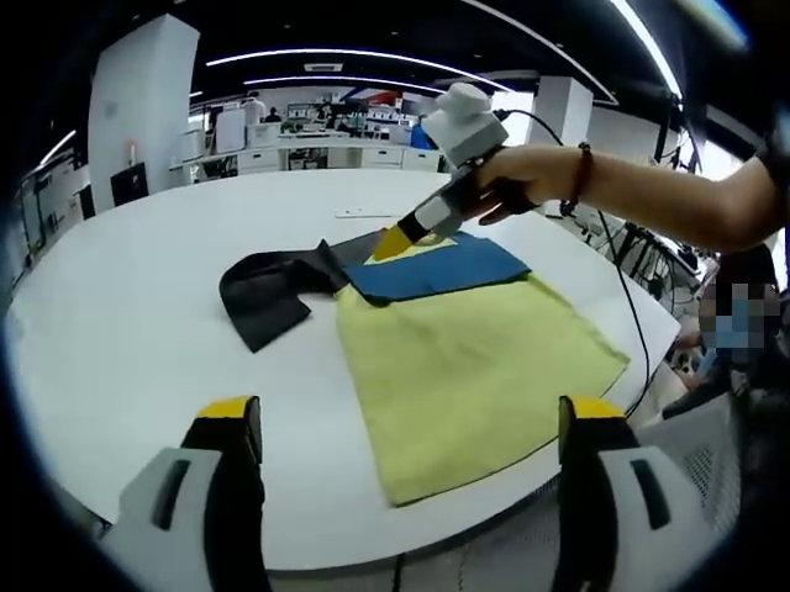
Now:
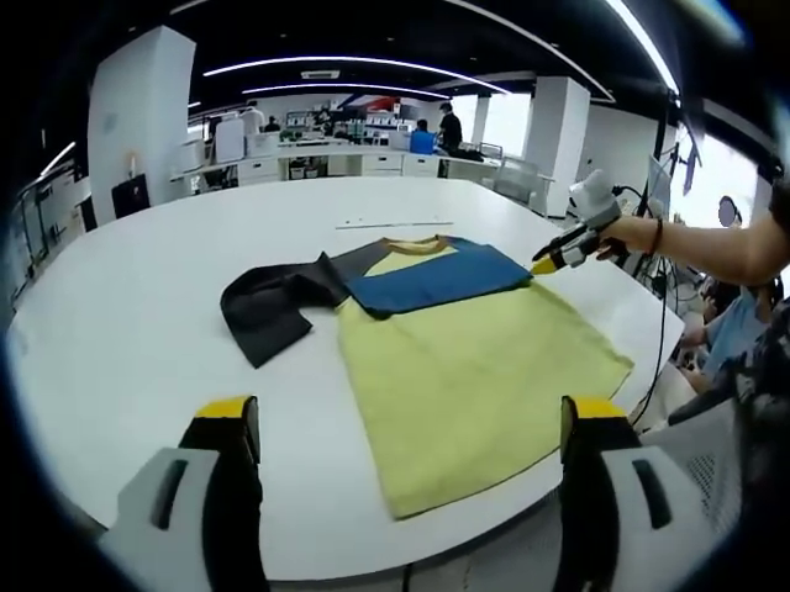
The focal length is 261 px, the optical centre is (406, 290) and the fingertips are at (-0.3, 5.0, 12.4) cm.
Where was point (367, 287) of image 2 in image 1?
[366, 275]
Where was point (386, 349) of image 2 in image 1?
[385, 336]
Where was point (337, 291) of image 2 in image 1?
[336, 278]
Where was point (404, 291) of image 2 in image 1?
[403, 280]
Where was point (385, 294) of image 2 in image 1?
[384, 282]
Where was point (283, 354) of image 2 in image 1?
[281, 338]
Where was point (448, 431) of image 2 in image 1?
[446, 417]
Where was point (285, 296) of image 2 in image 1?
[284, 281]
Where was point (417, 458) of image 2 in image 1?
[415, 444]
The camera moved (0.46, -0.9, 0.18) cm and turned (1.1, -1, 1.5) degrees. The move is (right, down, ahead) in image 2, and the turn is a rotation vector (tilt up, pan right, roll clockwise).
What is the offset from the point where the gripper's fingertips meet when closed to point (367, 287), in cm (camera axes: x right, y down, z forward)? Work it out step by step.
Match in image 1: (366, 275)
Lens distortion: small
Corrected for the turn = (366, 275) rotated by (-1.1, 1, -1.5) degrees = (370, 281)
Parallax in y = 281 - 287 = -6 px, too small to triangulate
Estimated depth ≈ 36.9 cm
Right of the camera ≈ -5.6 cm
Down from the camera ≈ -0.3 cm
From the fingertips = (right, down, depth) - fingertips = (-5.6, -0.3, 36.9) - (-0.3, 5.0, 12.4) = (-5.3, -5.3, 24.5) cm
Would closing now pinch that exact spot? no
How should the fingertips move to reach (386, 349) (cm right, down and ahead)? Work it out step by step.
Match in image 1: (385, 336)
Lens distortion: small
Corrected for the turn = (385, 336) rotated by (-1.1, 1, -1.5) degrees = (391, 342)
Parallax in y = 342 - 349 = -7 px, too small to triangulate
Estimated depth ≈ 28.5 cm
Right of the camera ≈ -2.2 cm
Down from the camera ≈ 6.6 cm
From the fingertips = (right, down, depth) - fingertips = (-2.2, 6.6, 28.5) - (-0.3, 5.0, 12.4) = (-1.9, 1.6, 16.1) cm
Would closing now pinch that exact spot? no
